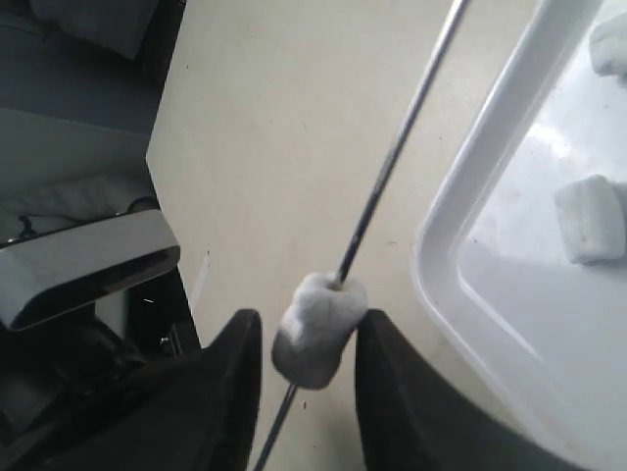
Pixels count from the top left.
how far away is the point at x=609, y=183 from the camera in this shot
16.3 cm.
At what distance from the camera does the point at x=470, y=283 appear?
20.5 cm.
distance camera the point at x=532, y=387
17.1 cm.
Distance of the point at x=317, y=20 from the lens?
36.4 cm.
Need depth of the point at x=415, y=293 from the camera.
23.2 cm.
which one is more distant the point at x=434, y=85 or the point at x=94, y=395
The point at x=434, y=85.
